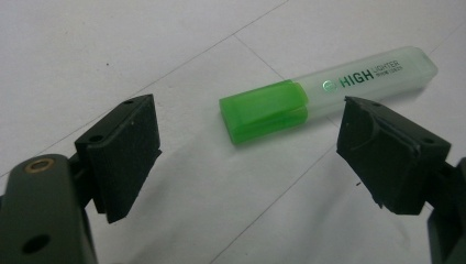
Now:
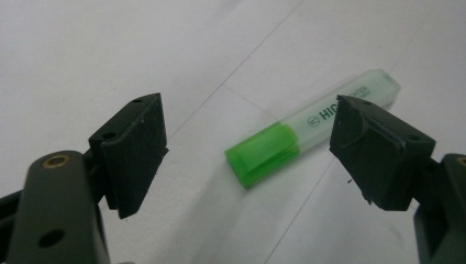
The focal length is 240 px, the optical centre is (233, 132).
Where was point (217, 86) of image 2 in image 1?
[227, 35]
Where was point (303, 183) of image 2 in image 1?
[304, 155]
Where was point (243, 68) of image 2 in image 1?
[260, 22]
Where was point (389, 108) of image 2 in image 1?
[418, 95]
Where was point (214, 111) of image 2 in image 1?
[218, 60]
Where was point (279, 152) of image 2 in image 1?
[284, 110]
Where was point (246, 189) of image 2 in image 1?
[236, 147]
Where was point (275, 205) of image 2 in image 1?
[266, 172]
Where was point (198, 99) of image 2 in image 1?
[203, 44]
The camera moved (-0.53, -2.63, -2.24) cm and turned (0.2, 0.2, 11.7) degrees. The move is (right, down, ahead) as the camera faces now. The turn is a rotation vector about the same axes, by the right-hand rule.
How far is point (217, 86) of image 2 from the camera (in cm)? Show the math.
Same point in image 1: (227, 35)
Lens distortion: small
Without the rotation = (227, 35) rotated by (-0.2, -0.2, -11.7) degrees = (207, 39)
Disparity in y = 39 - 86 = -47 px
Pixels from centre = 39 - 132 = -93 px
Depth = (focal length · move down - pixels from centre · move ahead) / disparity = (240 · (-2.63) - (-93) · (-2.24)) / (-47) = (-631.2 - 208.32) / (-47) = -839.52 / (-47) = 17.9 cm
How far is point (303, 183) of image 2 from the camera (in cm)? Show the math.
Same point in image 1: (304, 155)
Lens distortion: small
Without the rotation = (304, 155) rotated by (-0.2, -0.2, -11.7) degrees = (306, 141)
Disparity in y = 141 - 183 = -42 px
Pixels from centre = 141 - 132 = 9 px
Depth = (focal length · move down - pixels from centre · move ahead) / disparity = (240 · (-2.63) - 9 · (-2.24)) / (-42) = (-631.2 - (-20.16)) / (-42) = -611.04 / (-42) = 14.5 cm
